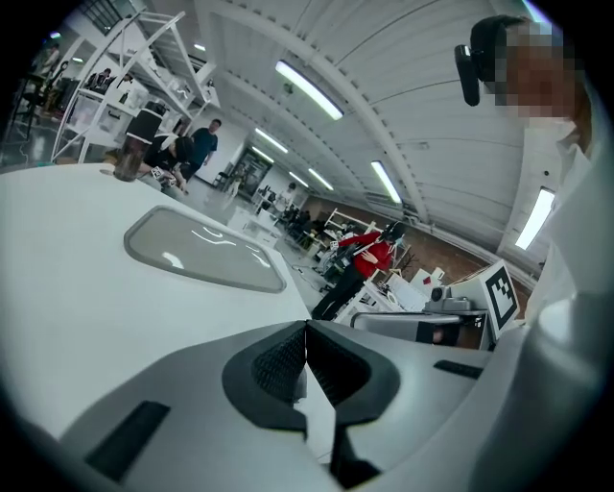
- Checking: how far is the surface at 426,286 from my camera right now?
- About 2217 mm.
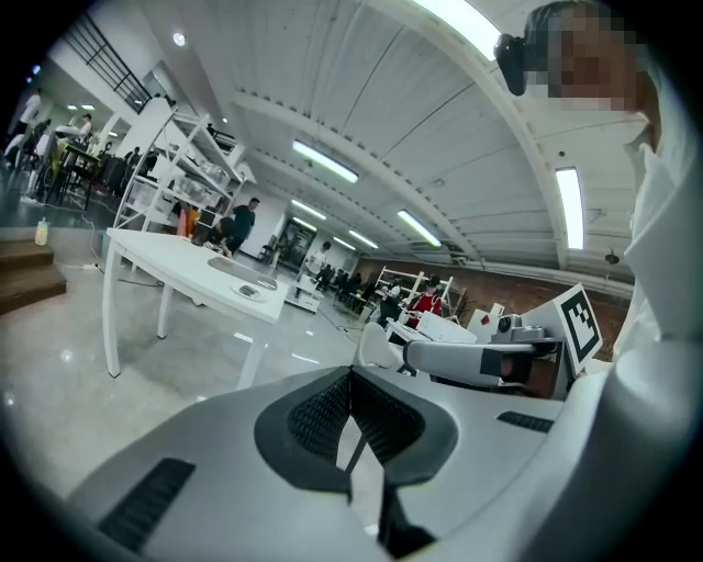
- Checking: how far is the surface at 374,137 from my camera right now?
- About 1908 mm.
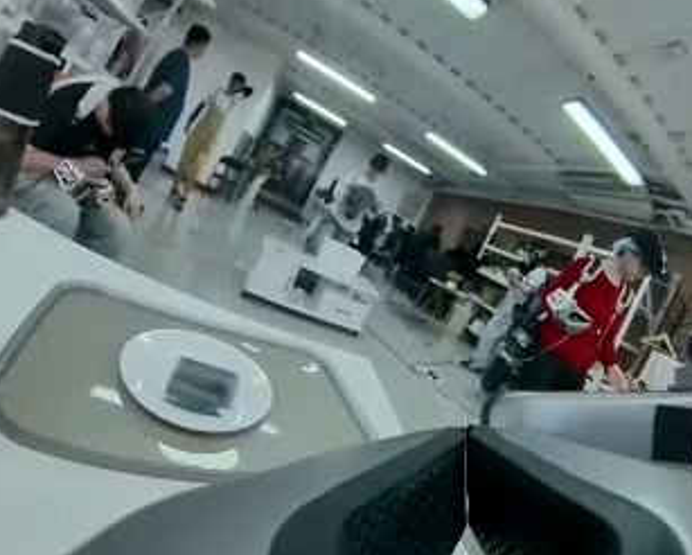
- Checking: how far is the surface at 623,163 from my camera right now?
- About 2229 mm.
